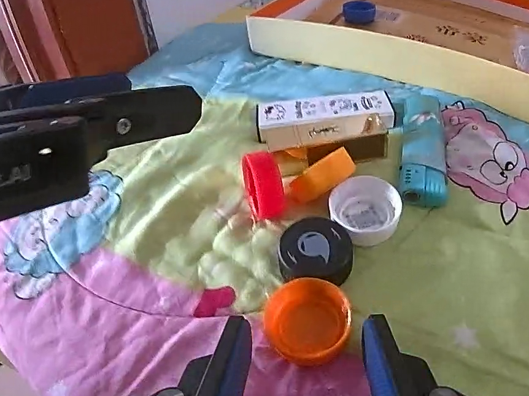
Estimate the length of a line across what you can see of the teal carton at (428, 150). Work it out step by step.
Real size ≈ 2.3 cm
Endpoints: (400, 152), (445, 150)
Apparent size = √((445 − 400)² + (152 − 150)²) = 45 px
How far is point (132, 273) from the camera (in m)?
0.155
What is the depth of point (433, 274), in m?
0.147
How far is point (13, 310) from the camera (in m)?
0.142
